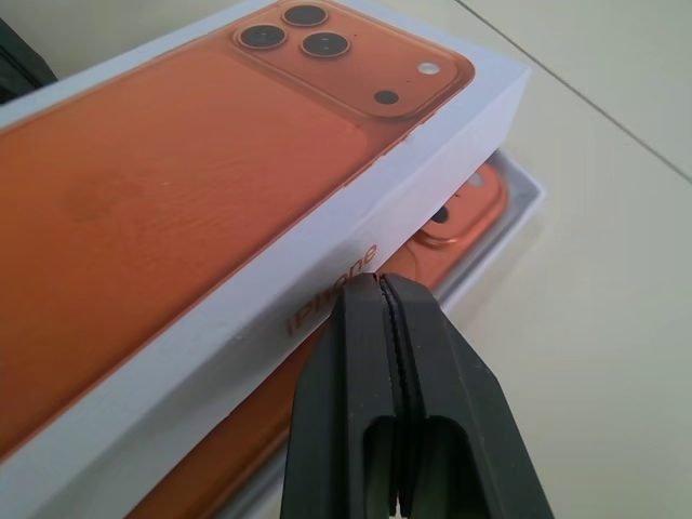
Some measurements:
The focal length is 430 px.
The box at (517, 212) — depth? Round it.
=> It's roughly 14 centimetres from the lens.
How far is the phone at (466, 212) from where the picture was taken? Round it.
=> Its depth is about 13 centimetres.
Point (369, 373) is how far from the camera? Round it.
=> Approximately 6 centimetres.
How far would I have to move to get from the box at (517, 212) to the phone at (466, 212) in a straight line? Round it.
=> My estimate is 2 centimetres.
